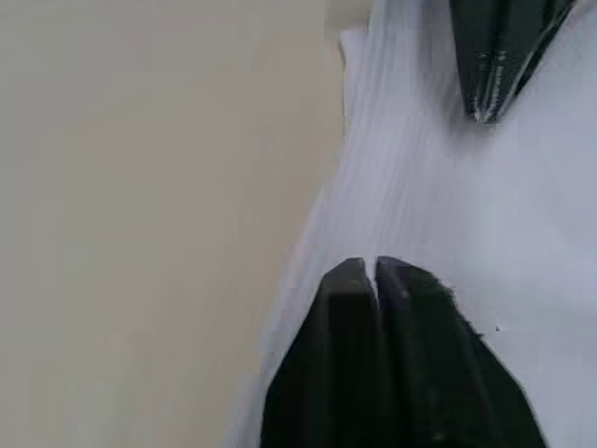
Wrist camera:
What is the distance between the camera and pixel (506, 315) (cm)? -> 10.2
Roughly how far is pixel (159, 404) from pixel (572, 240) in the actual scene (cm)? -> 10.4
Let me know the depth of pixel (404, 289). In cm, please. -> 7.7
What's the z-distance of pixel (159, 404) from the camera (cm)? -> 13.4
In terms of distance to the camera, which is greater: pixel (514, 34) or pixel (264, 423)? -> pixel (514, 34)
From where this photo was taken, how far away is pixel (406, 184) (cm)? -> 12.5
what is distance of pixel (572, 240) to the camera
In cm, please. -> 11.0
